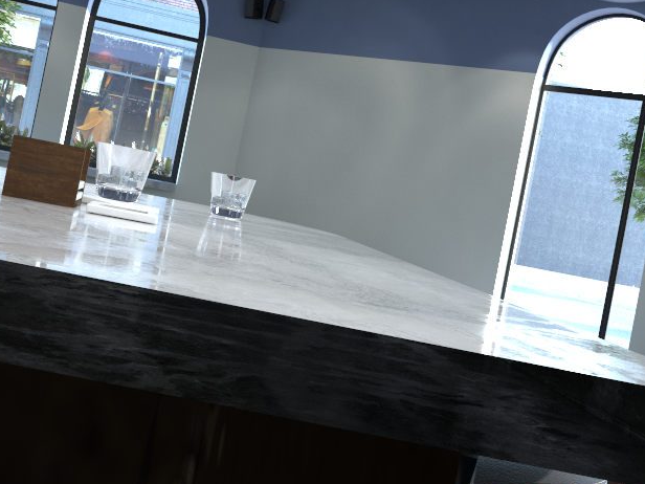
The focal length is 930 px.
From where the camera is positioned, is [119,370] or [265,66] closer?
[119,370]

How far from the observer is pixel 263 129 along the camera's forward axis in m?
10.2

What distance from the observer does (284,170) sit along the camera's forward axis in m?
9.98

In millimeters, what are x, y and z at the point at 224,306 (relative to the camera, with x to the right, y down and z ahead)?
(-137, 89, 1316)

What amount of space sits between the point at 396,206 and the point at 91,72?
3904 millimetres

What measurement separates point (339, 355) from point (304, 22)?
30.3 ft

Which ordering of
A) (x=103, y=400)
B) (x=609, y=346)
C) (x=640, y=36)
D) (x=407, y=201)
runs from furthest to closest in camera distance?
(x=407, y=201), (x=640, y=36), (x=103, y=400), (x=609, y=346)

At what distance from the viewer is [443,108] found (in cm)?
896

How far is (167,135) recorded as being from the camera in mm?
10689

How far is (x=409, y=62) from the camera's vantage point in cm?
921

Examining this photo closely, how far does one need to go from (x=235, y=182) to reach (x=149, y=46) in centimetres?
878

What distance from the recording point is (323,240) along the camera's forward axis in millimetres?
2072

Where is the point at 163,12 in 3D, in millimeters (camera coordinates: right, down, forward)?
(-1817, -2631, 10557)

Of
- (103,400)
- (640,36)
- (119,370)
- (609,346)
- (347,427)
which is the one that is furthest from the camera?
(640,36)

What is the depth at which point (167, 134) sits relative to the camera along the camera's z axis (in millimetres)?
10688

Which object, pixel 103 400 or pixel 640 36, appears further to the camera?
pixel 640 36

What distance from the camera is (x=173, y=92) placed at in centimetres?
1066

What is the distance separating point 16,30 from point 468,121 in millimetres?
5159

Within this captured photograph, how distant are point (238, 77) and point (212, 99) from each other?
0.38m

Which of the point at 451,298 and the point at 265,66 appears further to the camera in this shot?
the point at 265,66

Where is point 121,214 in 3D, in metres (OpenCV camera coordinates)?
(-0.32, -0.05, 1.49)

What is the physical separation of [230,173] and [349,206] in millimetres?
1606

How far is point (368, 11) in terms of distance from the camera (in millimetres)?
9526
